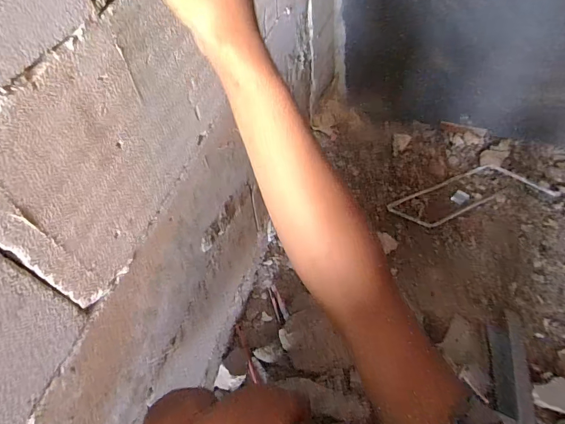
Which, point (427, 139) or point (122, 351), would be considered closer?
point (122, 351)

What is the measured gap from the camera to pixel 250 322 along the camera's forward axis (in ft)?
2.925

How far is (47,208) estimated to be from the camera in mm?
270

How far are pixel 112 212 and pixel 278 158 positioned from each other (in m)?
0.183

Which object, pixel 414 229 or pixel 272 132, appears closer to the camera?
pixel 272 132

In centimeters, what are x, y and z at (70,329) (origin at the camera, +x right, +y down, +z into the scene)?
(-19.3, 10.7, 32.0)

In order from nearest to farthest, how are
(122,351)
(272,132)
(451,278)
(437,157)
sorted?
(272,132), (122,351), (451,278), (437,157)

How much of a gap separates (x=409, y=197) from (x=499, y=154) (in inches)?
13.46

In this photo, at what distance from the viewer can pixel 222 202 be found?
59.9 centimetres

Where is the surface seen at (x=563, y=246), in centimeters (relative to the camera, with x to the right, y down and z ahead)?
(79.7, 9.9, 99.8)

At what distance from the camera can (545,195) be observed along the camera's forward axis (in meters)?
1.091

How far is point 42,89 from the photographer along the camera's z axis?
24.8 centimetres

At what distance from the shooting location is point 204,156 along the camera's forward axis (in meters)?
0.501

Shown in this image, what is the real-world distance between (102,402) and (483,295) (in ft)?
2.984

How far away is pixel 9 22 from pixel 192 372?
1.831 ft

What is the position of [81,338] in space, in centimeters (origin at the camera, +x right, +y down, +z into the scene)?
(-19.1, 12.1, 33.5)

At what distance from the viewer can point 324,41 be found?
108.7cm

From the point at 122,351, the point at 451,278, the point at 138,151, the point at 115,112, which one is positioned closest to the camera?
the point at 115,112

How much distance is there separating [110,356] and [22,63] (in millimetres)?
296

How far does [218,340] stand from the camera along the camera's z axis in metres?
0.739

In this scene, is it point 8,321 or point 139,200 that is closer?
point 8,321

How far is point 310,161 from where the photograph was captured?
266 mm

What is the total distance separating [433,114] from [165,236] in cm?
107.3
